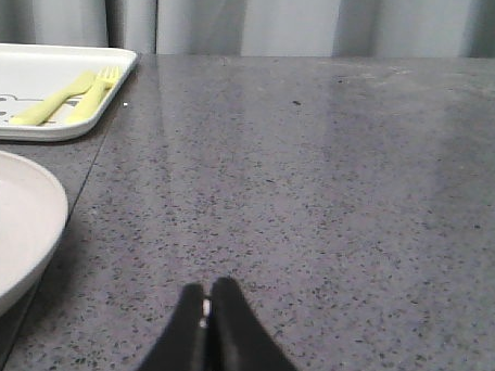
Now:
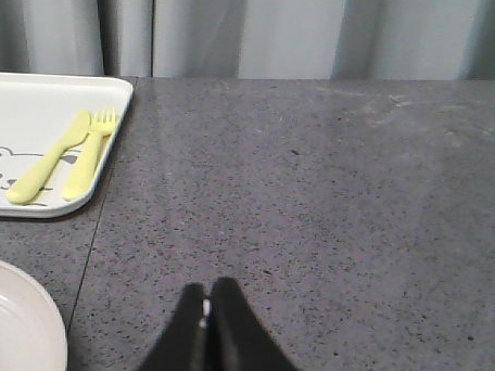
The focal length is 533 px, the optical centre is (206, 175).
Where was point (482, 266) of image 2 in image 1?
[487, 177]
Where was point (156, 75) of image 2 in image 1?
[160, 52]
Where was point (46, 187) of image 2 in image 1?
[48, 120]
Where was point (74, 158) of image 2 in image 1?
[76, 102]
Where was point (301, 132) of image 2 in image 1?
[302, 90]
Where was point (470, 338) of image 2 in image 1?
[478, 225]
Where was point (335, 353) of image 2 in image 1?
[340, 234]
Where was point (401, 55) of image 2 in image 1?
[399, 35]
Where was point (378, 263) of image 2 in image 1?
[381, 174]
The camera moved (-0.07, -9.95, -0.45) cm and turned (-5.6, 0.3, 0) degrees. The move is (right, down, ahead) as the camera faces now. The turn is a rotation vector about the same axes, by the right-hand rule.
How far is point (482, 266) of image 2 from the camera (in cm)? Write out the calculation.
Match in image 1: (487, 177)
Lens distortion: small
Corrected for the turn = (487, 177) rotated by (5.6, -0.3, 0) degrees = (485, 125)
Disparity in y = 125 − 266 = -141 px
Pixels from centre = 125 − 175 = -50 px
Depth = (focal length × move down − pixels from centre × move ahead) / disparity = (533 × (-9.95) − (-50) × (-0.45)) / (-141) = (-5303.35 − 22.5) / (-141) = -5325.85 / (-141) = 37.8 cm
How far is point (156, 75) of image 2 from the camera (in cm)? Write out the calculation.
Match in image 1: (160, 52)
Lens distortion: small
Corrected for the turn = (160, 52) rotated by (5.6, -0.3, 0) degrees = (156, -4)
Disparity in y = -4 − 75 = -79 px
Pixels from centre = -4 − 175 = -179 px
Depth = (focal length × move down − pixels from centre × move ahead) / disparity = (533 × (-9.95) − (-179) × (-0.45)) / (-79) = (-5303.35 − 80.55) / (-79) = -5383.9 / (-79) = 68.2 cm
